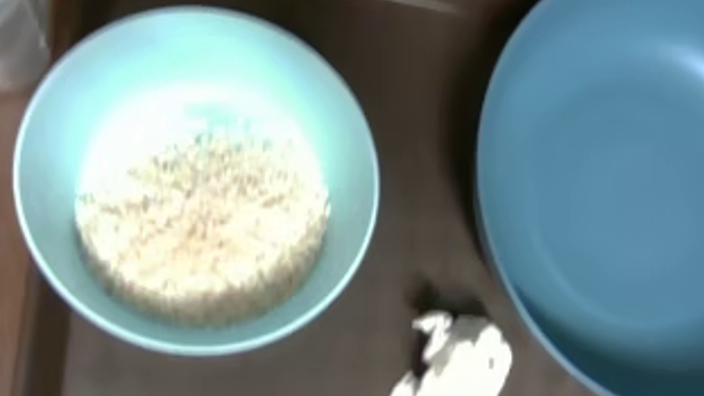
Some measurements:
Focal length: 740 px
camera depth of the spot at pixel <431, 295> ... 31 centimetres.
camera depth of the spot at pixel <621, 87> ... 35 centimetres.
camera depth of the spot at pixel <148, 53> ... 28 centimetres.
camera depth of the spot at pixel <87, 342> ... 29 centimetres.
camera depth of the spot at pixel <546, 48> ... 32 centimetres.
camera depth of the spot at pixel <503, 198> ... 32 centimetres.
